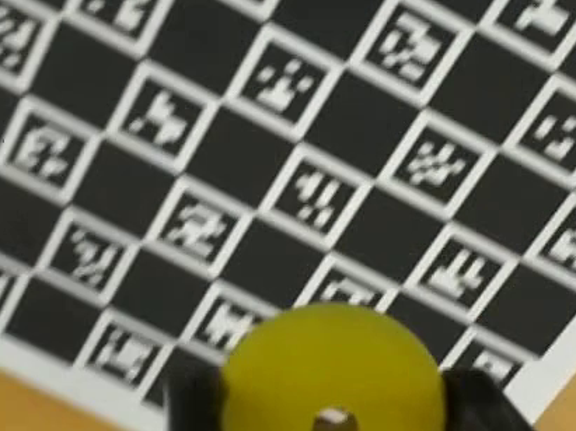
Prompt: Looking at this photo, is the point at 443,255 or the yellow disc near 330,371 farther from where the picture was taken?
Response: It's the point at 443,255.

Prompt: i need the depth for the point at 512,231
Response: I'd say 0.253 m.

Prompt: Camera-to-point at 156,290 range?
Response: Estimated at 0.253 m.

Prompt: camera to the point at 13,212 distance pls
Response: Depth: 0.243 m.

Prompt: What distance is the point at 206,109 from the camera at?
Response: Somewhere near 0.237 m.

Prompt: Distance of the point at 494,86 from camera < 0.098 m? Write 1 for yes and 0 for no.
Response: 0

